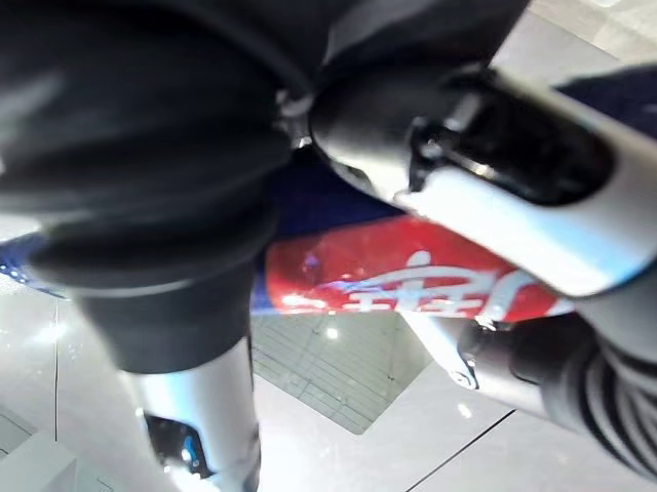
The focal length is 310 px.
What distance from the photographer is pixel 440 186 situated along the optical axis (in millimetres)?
65

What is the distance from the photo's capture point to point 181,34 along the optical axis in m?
0.040

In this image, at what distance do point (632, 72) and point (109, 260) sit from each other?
0.458 feet

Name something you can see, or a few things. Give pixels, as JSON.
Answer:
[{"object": "tube", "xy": [399, 281]}]

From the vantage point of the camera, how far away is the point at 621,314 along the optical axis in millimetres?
64

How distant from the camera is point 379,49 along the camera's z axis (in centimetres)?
6.2

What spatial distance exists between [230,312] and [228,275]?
0.40 inches

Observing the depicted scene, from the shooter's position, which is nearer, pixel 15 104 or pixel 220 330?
pixel 15 104

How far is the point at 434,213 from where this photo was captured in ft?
0.227

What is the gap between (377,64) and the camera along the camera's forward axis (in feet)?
0.214

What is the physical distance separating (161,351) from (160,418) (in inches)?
0.87

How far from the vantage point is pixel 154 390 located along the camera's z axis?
0.070 m

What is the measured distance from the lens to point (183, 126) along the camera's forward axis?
4.6 centimetres

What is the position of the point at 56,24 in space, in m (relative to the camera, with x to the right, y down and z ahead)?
(-0.027, -0.024, 0.031)

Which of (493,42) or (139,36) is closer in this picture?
(139,36)

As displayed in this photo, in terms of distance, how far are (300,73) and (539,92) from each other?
4.8cm

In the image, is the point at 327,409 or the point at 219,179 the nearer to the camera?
the point at 219,179

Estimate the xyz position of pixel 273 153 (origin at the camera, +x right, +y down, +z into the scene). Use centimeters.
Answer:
(-0.9, -2.0, 5.9)
